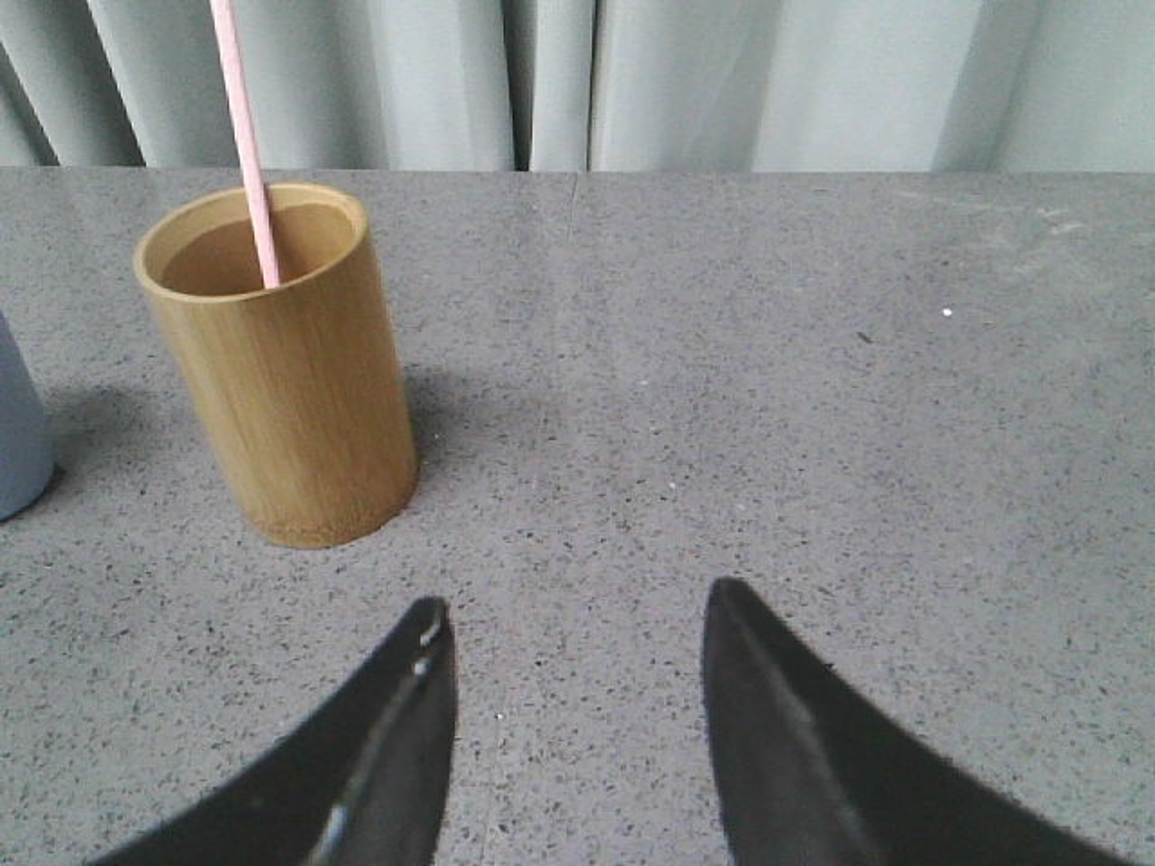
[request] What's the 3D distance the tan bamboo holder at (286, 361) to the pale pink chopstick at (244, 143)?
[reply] 0.094 meters
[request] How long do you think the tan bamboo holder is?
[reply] 0.147 meters
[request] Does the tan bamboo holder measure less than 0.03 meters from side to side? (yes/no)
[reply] No
